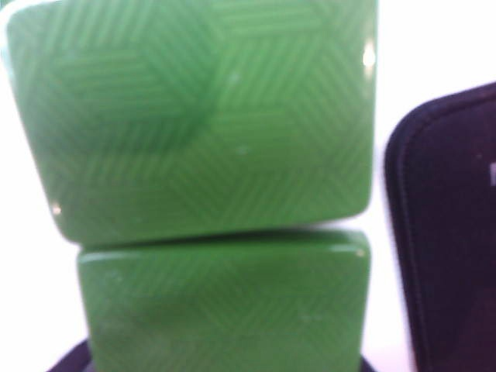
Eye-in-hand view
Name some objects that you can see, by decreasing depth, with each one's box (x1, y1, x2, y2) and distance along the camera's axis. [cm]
- black mouse pad: [385, 84, 496, 372]; 8.8 cm
- green plastic box: [79, 232, 370, 372]; 5.4 cm
- green plastic box: [0, 0, 377, 245]; 4.3 cm

